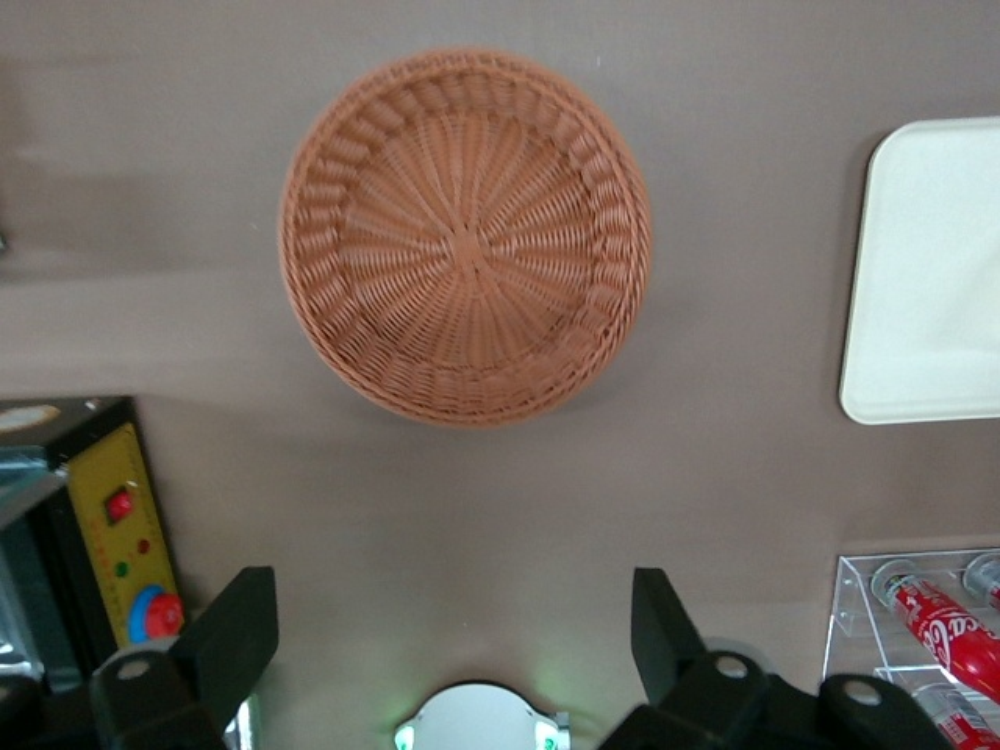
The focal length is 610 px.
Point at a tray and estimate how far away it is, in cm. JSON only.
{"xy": [932, 283], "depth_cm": 53.7}
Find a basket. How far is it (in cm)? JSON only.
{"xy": [466, 235], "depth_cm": 51.7}
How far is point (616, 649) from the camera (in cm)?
67.0
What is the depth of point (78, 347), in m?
0.555
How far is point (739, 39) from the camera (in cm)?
47.5
